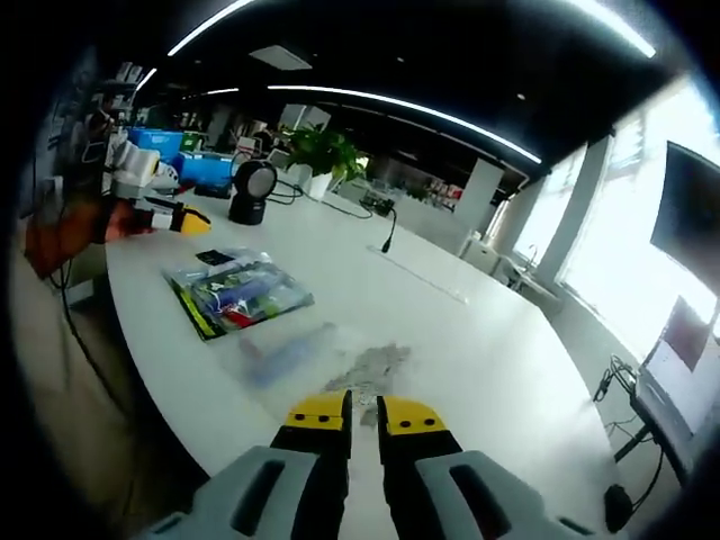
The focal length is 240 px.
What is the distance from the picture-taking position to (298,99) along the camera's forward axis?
4212 millimetres

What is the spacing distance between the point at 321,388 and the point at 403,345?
14.2 cm

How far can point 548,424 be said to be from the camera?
0.241 m

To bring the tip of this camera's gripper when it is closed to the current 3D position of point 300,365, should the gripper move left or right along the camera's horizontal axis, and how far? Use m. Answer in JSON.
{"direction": "left", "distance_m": 0.080}

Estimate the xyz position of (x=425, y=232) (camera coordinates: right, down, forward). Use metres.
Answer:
(0.273, -0.240, 1.222)

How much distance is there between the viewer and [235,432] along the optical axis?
0.123m

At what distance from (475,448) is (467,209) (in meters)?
5.516

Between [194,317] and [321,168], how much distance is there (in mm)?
861

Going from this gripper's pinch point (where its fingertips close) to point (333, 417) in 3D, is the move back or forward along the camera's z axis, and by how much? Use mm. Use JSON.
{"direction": "back", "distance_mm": 47}

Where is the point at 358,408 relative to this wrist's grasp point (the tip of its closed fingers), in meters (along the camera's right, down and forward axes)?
(-0.025, 0.062, 0.063)

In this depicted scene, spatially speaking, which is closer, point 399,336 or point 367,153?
point 399,336

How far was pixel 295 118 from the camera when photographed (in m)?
4.374

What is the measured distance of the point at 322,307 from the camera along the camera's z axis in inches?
12.15

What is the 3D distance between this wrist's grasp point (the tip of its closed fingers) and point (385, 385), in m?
0.119

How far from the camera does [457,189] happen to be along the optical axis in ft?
16.253

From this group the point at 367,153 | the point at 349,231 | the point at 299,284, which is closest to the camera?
the point at 299,284

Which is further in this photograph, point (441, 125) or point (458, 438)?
point (441, 125)

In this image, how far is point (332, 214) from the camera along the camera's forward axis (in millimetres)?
799

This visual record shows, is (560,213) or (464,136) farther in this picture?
(464,136)

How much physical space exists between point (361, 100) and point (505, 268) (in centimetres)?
421.9

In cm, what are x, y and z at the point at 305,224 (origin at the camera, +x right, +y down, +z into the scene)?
(-17.8, -13.9, 59.3)

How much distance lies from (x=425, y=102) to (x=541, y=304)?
141.94 inches

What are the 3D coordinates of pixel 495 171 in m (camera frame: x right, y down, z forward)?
(2.766, -2.422, 4.540)

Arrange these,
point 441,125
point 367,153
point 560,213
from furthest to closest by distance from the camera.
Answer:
1. point 367,153
2. point 441,125
3. point 560,213

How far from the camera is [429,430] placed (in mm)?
70

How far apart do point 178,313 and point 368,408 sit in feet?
0.697

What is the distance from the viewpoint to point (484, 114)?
2734 millimetres
